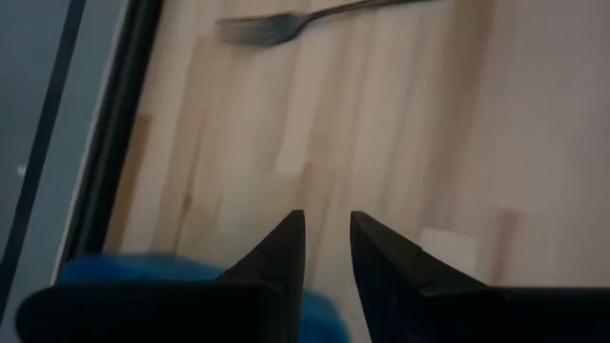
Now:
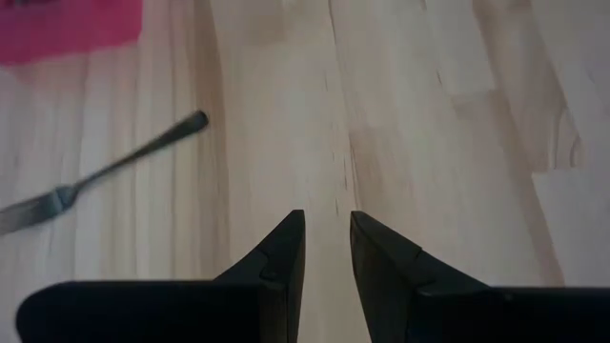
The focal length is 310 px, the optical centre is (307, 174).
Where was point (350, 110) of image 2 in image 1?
out of view
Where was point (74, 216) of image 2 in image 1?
[297, 49]
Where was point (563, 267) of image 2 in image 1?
out of view
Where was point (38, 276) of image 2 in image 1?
[249, 101]
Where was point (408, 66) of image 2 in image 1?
out of view
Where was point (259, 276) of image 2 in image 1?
on the gripper
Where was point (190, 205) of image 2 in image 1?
[433, 76]
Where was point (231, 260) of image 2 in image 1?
[467, 148]
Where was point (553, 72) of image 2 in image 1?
out of view
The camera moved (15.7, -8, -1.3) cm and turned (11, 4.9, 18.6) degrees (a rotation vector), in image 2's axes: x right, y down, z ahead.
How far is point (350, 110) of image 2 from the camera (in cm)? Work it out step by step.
Match in image 1: out of view, so can't triangulate
Depth ~ 27.6 cm
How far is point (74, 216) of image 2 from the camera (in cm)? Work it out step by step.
Match in image 1: (297, 49)
Lens distortion: small
Corrected for the turn = (297, 49) rotated by (-11, -4.9, -18.6) degrees = (243, 125)
Shift in x = 243 - 74 = 169 px
Pixels from centre = 243 - 307 = -64 px
Depth = (focal length * move right - pixels from centre * move ahead) / shift = (310 * 15.7 - (-64) * (-1.3)) / 169 = (4867 - 83.2) / 169 = 4783.8 / 169 = 28.3 cm
